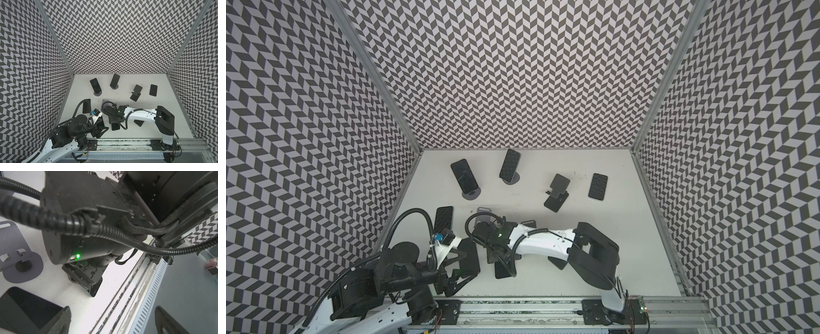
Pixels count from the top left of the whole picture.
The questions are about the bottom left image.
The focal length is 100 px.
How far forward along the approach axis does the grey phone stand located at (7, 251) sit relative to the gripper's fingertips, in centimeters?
12.8 cm
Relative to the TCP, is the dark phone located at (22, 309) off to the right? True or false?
false
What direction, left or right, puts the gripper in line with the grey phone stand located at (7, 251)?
left
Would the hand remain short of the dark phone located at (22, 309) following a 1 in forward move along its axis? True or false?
true
